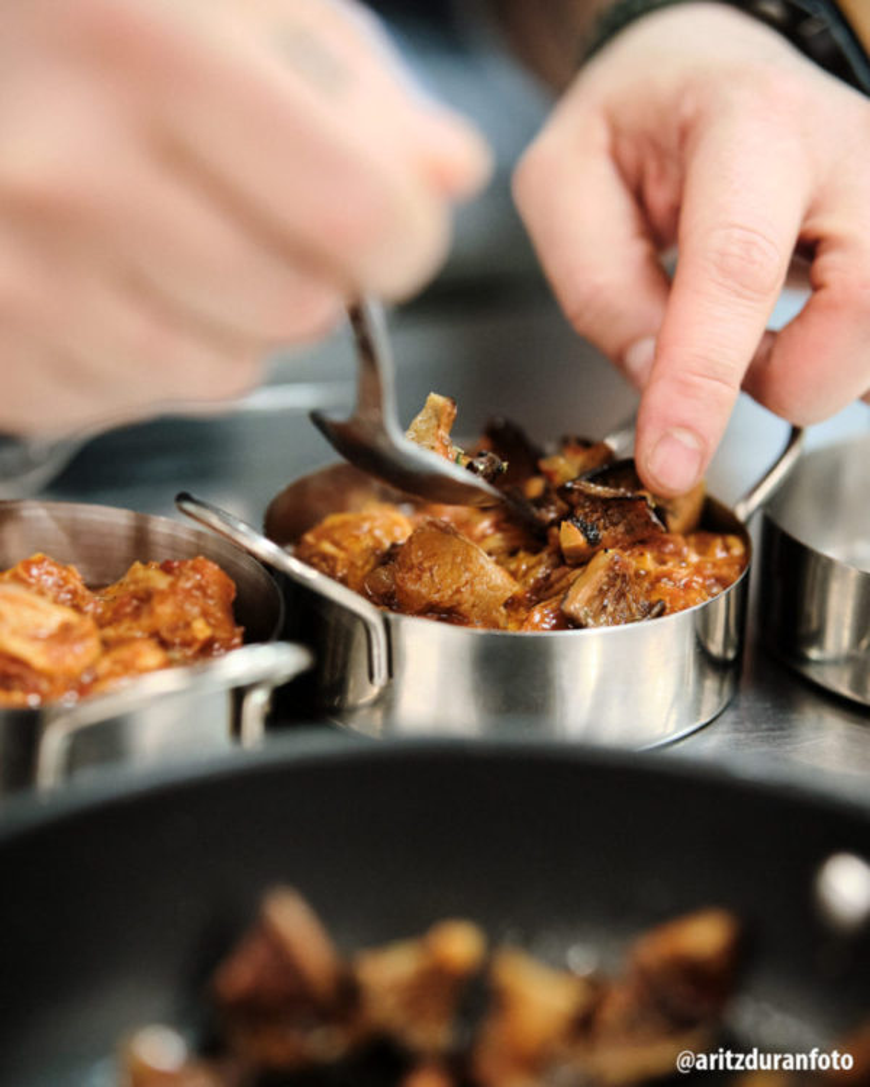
Prompt: Before the grasp: does the chunk of meat seen at (287,990) fit within a 60 mm grip aperture?
Response: yes

Prompt: whats closer to the camera the pot filled with stew seen at (516,594) or the chunk of meat seen at (287,990)
Response: the chunk of meat

Prompt: Can you tell how far the metal spoon is from the camera?
Response: approx. 347 mm

